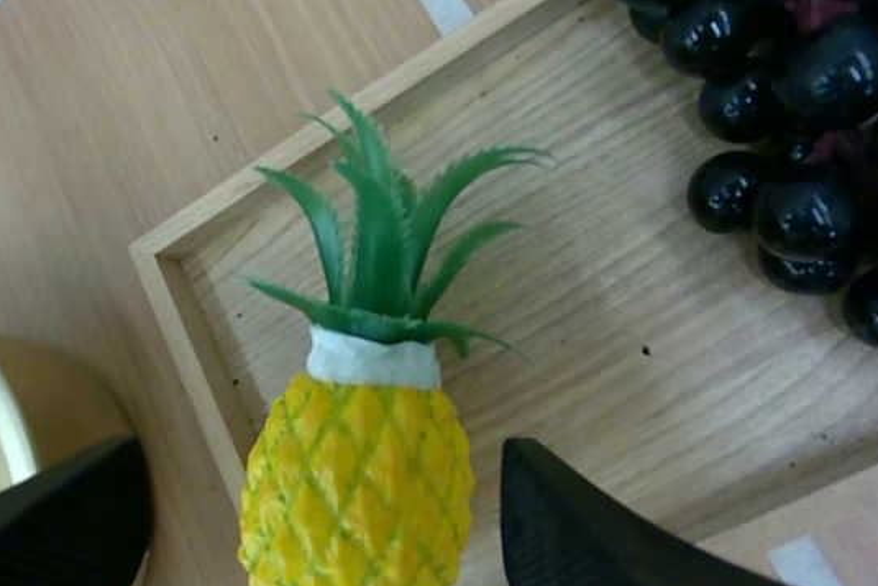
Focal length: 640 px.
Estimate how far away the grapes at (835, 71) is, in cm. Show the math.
True size ≈ 2.0 cm
Edge pixels: (811, 38), (868, 117)
Size in the image = √((868 - 811)² + (117 - 38)²) = 97 px
Depth = focal length × true size / size in the image = 640 × 2.0 / 97 = 13.2 cm
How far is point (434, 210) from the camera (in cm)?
15.5
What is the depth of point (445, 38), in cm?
18.6
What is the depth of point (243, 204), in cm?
20.5
